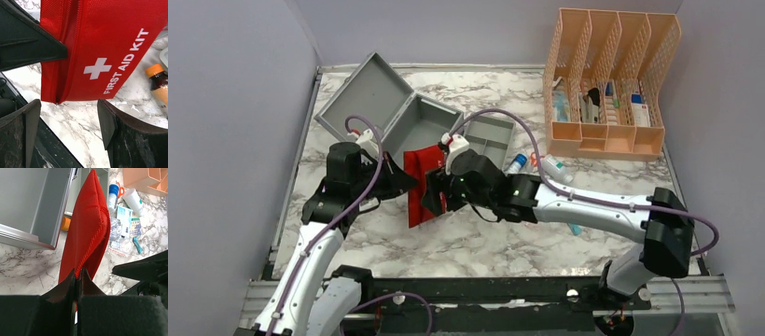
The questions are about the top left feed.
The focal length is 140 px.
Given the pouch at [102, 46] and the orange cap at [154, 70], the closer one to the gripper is the pouch.
